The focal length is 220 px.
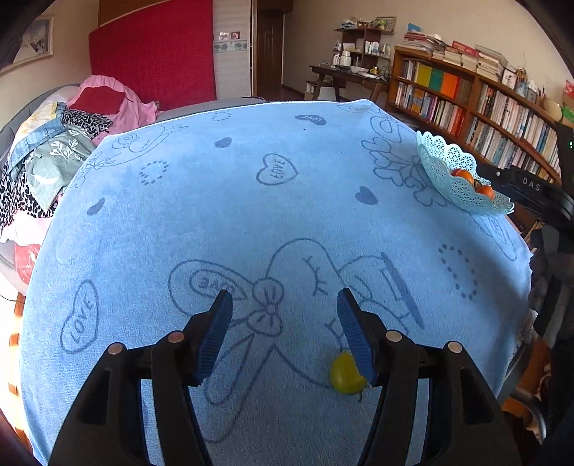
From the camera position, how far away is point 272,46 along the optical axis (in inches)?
150.04

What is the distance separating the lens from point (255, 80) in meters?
2.79

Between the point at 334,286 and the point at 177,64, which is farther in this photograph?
the point at 177,64

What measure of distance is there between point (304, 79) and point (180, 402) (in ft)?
15.04

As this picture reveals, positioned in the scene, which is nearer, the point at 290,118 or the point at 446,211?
the point at 446,211

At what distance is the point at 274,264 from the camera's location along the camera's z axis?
0.20 m

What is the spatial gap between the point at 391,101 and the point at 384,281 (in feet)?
6.49

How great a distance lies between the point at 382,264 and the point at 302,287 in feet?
0.28

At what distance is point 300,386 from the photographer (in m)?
0.13

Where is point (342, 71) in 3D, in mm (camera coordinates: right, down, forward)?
(559, -1621, 1663)

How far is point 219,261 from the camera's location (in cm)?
19.6

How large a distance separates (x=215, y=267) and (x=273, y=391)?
0.12m

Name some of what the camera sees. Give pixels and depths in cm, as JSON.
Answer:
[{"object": "pale lattice fruit basket", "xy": [441, 161], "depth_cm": 22.2}, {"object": "small yellow fruit", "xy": [345, 373], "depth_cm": 11.9}, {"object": "blue towel", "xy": [251, 215], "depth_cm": 23.7}]

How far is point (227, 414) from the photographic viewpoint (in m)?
0.11

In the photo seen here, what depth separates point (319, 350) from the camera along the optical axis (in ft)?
0.49

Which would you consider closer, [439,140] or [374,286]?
[374,286]

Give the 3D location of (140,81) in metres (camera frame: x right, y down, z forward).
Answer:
(-1.870, -2.000, 1.852)

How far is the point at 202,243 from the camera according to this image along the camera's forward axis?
0.679 feet
